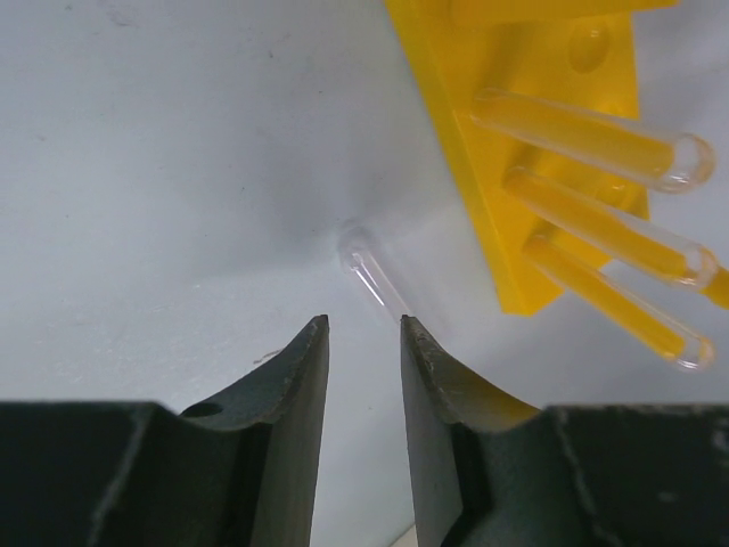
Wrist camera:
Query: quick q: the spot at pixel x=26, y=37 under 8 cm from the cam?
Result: nope
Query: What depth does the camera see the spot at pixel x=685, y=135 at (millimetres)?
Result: I'd say 91 mm.
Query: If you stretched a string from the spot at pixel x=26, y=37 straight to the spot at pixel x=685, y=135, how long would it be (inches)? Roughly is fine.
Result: The distance is about 6 in.
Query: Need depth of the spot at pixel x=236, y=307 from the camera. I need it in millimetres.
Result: 162 mm.
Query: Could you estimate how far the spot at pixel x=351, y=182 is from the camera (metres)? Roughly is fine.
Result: Close to 0.16 m.
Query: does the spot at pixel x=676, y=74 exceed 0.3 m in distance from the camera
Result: nope
